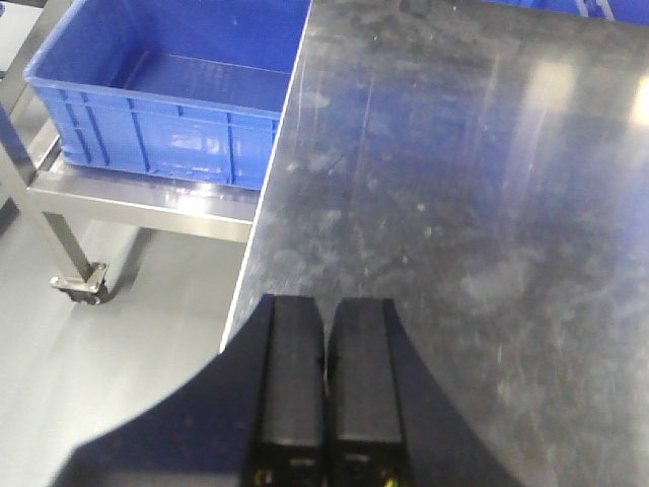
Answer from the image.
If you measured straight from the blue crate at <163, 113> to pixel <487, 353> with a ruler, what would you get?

about 21.8 inches

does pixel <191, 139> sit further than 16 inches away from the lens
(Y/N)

Y

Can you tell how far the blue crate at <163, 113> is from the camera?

about 26.1 inches

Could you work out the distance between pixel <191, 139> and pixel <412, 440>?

about 26.3 inches

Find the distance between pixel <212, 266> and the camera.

about 41.6 inches

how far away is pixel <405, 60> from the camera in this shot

about 14.1 inches

